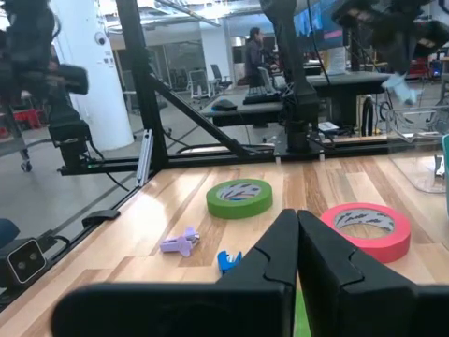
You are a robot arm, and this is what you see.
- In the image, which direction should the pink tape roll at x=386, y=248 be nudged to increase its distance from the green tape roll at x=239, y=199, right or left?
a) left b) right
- b) right
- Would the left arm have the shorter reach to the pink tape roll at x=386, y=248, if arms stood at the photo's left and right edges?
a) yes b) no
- b) no
